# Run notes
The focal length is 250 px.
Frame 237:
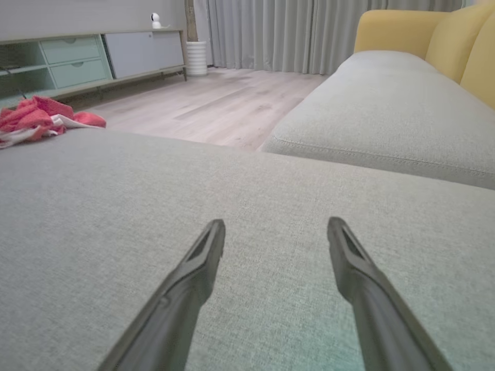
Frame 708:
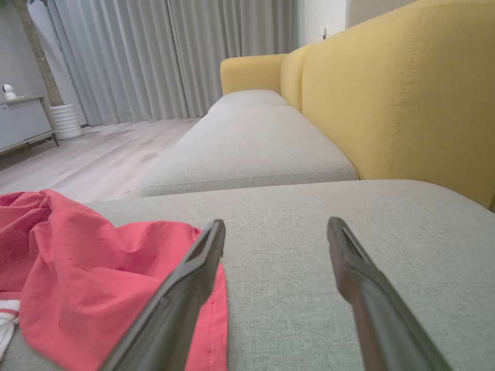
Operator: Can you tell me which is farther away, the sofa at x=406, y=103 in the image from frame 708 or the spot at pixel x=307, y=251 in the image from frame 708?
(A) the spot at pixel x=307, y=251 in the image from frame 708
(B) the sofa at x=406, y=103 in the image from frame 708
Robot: (B)
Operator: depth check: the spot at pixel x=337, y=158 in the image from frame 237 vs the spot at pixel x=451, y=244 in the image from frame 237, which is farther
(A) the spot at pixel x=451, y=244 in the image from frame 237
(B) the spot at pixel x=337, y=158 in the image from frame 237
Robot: (B)
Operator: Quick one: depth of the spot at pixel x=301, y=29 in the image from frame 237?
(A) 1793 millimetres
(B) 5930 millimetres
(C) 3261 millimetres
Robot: (C)
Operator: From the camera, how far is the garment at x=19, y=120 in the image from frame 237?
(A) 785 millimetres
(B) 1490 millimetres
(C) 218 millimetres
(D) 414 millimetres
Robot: (D)
